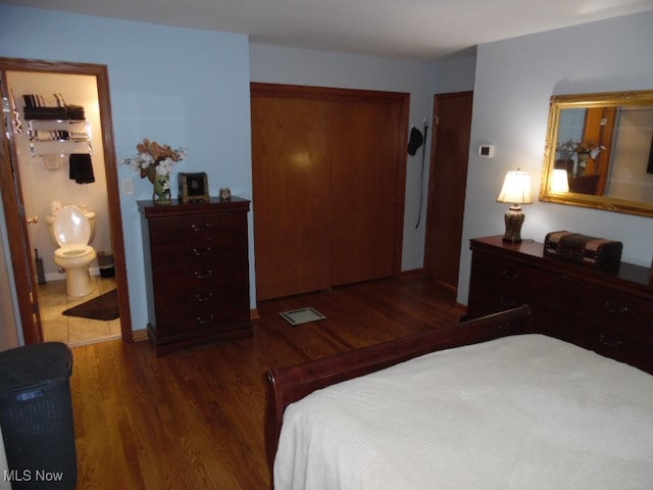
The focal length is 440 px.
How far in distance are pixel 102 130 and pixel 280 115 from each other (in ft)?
5.07

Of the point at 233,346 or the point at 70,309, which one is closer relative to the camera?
the point at 233,346

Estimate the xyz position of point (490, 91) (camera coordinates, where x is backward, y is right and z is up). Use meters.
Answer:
(-3.56, 1.34, 1.26)

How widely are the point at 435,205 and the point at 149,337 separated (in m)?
3.22

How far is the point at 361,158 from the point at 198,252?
84.2 inches

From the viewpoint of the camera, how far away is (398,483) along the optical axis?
1113 mm

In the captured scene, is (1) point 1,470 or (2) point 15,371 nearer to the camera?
(1) point 1,470

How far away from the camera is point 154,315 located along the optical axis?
321 centimetres

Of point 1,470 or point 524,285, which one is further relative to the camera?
point 524,285

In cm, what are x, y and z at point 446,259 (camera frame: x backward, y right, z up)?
(-485, 133, -16)

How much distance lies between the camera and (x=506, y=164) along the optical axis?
3.52 meters

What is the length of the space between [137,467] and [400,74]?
13.4 feet

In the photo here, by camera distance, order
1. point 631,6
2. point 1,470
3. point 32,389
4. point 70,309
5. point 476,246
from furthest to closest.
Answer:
point 70,309
point 476,246
point 631,6
point 32,389
point 1,470

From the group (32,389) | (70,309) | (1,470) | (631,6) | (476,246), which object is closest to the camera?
(1,470)

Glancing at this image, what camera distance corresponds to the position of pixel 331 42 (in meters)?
3.64

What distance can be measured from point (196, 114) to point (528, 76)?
2526 millimetres

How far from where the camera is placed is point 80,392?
2.73m

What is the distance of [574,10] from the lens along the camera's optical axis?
2627 millimetres

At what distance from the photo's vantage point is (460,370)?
5.43ft

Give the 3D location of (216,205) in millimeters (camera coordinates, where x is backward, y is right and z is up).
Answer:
(-3156, -794, 284)

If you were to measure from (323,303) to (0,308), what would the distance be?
2623mm

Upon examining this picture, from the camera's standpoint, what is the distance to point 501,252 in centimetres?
307

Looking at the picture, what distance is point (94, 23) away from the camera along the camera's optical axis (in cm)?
290
